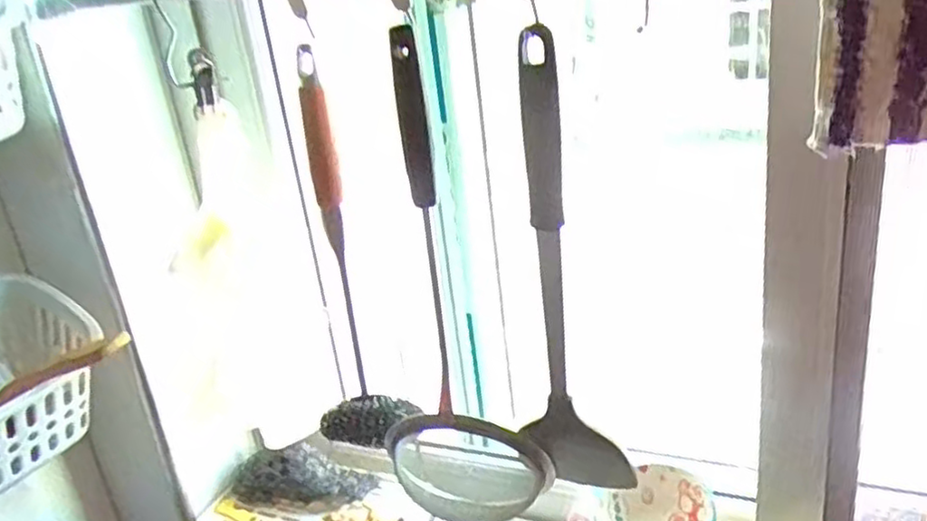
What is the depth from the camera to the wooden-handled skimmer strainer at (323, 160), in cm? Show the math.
Opposite edges: (308, 44), (336, 441)
Actual size across the line of sight ≈ 29.8 cm
Size in pixels = √((336 - 308)² + (441 - 44)²) = 398 px
Focal length ≈ 700 px
Distance from the camera = focal length × actual size / size in pixels = 700 × 29.8 / 398 = 52.4 cm
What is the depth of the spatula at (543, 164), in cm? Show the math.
Opposite edges: (519, 35), (604, 489)
Actual size across the line of sight ≈ 31.3 cm
Size in pixels = √((604 - 519)² + (489 - 35)²) = 462 px
Distance from the camera = focal length × actual size / size in pixels = 700 × 31.3 / 462 = 47.4 cm
